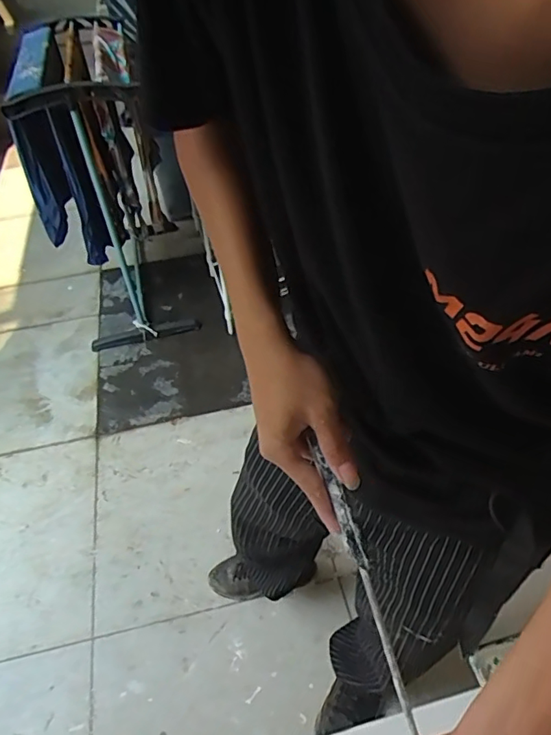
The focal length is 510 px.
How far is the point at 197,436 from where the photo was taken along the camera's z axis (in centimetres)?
162.2

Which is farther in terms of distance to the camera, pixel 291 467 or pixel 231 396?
pixel 231 396

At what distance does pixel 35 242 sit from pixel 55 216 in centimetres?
100.6

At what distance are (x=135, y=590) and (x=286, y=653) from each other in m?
0.408

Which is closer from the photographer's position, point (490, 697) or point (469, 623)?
point (490, 697)

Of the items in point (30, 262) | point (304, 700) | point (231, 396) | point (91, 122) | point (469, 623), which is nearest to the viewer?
point (469, 623)

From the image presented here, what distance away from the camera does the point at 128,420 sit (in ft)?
5.520

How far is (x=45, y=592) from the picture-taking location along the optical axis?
4.247 feet

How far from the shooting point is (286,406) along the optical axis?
36.3 centimetres

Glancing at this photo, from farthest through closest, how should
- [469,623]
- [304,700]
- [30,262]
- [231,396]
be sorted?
[30,262] > [231,396] > [304,700] > [469,623]

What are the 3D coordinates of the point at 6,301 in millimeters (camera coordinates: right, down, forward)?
(-1168, -289, 2219)

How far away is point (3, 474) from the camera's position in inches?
61.21

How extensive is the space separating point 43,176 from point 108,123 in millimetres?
260

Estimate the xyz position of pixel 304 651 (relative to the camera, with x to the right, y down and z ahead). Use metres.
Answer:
(0.068, 0.652, 1.173)

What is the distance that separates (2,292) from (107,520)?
1359 millimetres

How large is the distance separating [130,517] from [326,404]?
48.64 inches

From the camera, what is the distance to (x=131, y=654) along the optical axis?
1.185 m

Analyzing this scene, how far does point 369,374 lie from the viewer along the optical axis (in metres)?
0.360

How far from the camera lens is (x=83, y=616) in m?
1.254

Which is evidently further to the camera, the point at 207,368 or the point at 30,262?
the point at 30,262

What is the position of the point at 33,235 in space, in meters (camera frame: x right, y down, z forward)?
(-1.224, -0.667, 2.580)

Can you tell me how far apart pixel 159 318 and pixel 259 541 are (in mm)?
1338

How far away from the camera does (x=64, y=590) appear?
1.297 m
